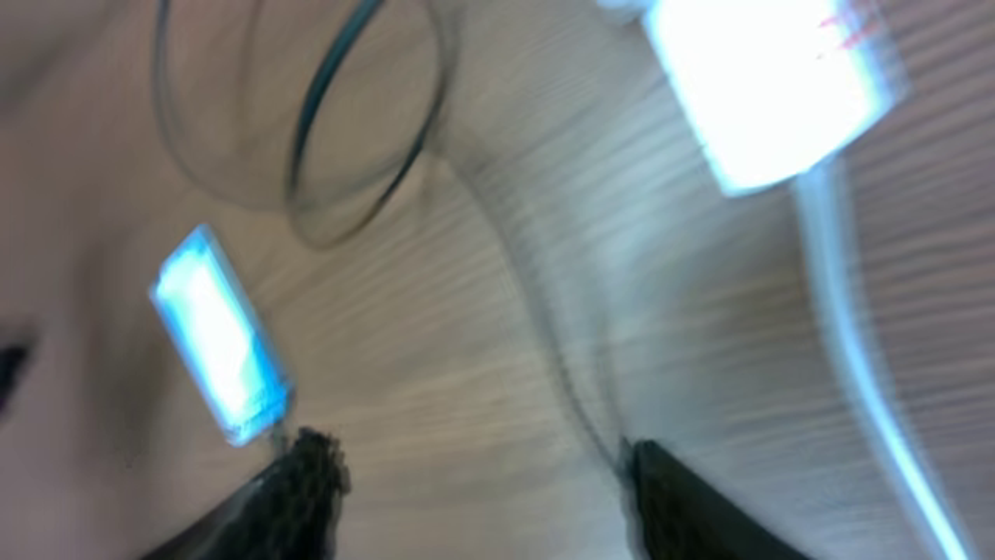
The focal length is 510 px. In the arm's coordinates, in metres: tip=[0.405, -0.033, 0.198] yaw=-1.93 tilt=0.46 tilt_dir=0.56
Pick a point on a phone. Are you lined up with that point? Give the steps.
Phone: pixel (198, 296)
Where the gripper would land: (630, 288)
Error right in the image ≈ -0.347 m
Error up in the image ≈ -0.032 m
Image right, in the arm's axes = (cos(yaw), sin(yaw)) = (cos(-1.93), sin(-1.93)) = (-0.352, -0.936)
Image up, in the arm's axes = (-sin(yaw), cos(yaw)) = (0.936, -0.352)
Move = error right · image right + error up · image up = -0.347 · (-0.352, -0.936) + (-0.032) · (0.936, -0.352) = (0.092, 0.336) m
Goal = tip + move = (0.405, -0.033) + (0.092, 0.336) = (0.497, 0.303) m
Distance to move = √(0.092² + 0.336²) = 0.348 m
Lined up (within 0.02 m)? 0.348 ≥ 0.02, so no
